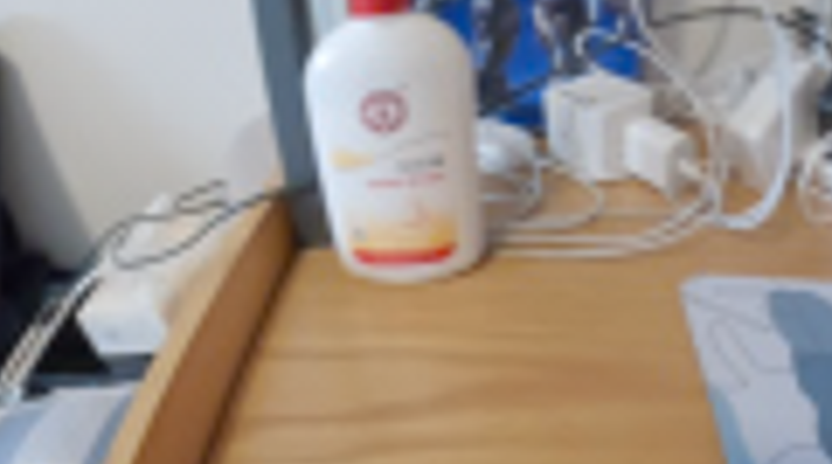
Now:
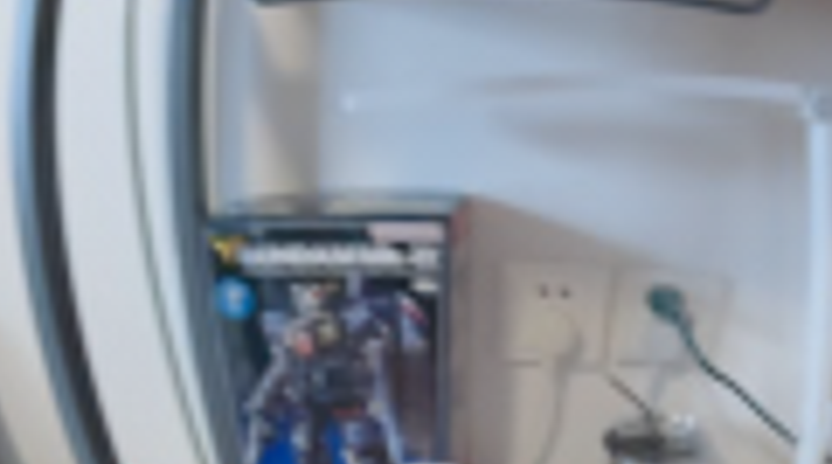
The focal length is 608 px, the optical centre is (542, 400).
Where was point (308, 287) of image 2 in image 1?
out of view
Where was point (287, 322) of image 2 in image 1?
out of view
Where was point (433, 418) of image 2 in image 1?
out of view
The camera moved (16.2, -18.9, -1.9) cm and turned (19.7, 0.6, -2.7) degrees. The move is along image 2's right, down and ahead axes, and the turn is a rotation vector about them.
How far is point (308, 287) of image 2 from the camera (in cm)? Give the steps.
In image 1: out of view, so can't triangulate
Estimated depth ≈ 40.9 cm
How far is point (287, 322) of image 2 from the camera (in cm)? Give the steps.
In image 1: out of view, so can't triangulate
Estimated depth ≈ 42.3 cm
